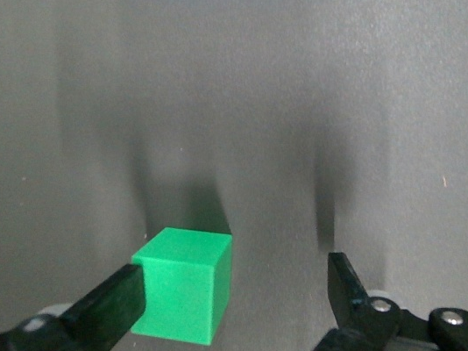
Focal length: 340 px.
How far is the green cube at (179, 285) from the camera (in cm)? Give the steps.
True span ≈ 4.8 cm
Edge pixels: (173, 340), (186, 229)
Apparent span = √((186 - 173)² + (340 - 229)²) = 112 px
Distance = focal length × true span / apparent span = 340 × 4.8 / 112 = 14.6 cm
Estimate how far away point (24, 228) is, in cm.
18.2
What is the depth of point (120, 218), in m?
0.174
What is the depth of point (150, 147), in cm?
16.8
